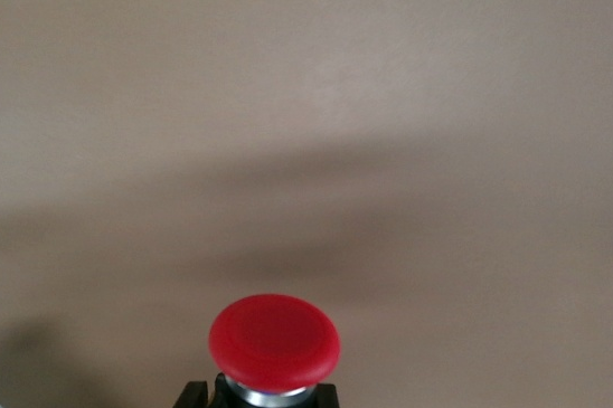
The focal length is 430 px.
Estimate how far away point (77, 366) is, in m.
0.484
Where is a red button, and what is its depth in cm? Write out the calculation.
Location: (272, 342)
Edge pixels: (209, 343), (339, 343)
Size in pixels = 339 - 209 = 130 px
True size ≈ 3.8 cm
Depth = focal length * true size / size in pixels = 430 * 3.8 / 130 = 12.6 cm
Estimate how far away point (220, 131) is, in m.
0.391
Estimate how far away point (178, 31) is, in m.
0.369
